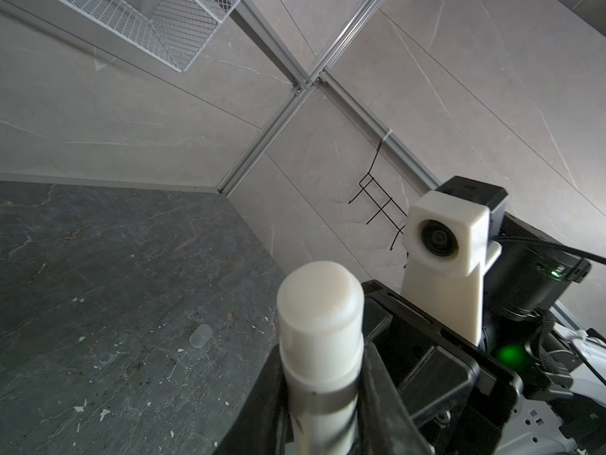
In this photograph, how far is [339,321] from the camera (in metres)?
0.061

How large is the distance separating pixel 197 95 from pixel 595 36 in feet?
2.910

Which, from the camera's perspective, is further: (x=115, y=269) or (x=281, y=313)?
(x=115, y=269)

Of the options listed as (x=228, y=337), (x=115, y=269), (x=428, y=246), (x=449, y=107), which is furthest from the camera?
(x=449, y=107)

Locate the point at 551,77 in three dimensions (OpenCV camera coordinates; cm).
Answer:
(58.2, -32.8, 52.8)

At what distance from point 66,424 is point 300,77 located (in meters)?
0.744

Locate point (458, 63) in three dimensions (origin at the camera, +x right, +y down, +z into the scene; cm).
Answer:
(40.1, -39.3, 60.2)

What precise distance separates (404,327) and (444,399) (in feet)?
0.130

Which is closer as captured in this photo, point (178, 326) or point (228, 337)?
point (178, 326)

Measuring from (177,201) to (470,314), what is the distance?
2.188 feet

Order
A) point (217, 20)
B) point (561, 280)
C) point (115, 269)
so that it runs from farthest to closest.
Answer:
point (115, 269)
point (217, 20)
point (561, 280)

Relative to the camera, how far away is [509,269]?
0.172m

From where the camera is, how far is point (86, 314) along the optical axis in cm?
36.9

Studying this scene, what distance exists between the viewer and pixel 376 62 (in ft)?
2.235

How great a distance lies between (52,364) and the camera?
12.44 inches

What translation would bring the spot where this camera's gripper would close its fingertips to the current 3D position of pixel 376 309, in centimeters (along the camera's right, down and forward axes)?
(3.8, 0.1, 6.0)

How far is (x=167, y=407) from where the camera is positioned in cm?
36.1

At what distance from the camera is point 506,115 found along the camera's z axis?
57.1 cm

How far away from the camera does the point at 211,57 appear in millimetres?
512

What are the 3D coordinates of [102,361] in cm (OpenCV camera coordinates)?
(-24.7, 15.5, 34.7)

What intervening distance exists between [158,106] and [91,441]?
1.612ft

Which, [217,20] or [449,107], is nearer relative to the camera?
[217,20]

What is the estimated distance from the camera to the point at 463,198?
117mm

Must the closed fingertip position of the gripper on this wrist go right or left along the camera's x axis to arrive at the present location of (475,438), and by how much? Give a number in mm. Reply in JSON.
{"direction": "right", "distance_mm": 86}

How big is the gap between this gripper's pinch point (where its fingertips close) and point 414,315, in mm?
84

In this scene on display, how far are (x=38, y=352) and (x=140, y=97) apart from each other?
0.391 meters

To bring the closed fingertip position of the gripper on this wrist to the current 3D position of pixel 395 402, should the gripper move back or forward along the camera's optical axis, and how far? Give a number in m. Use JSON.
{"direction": "back", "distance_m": 0.030}
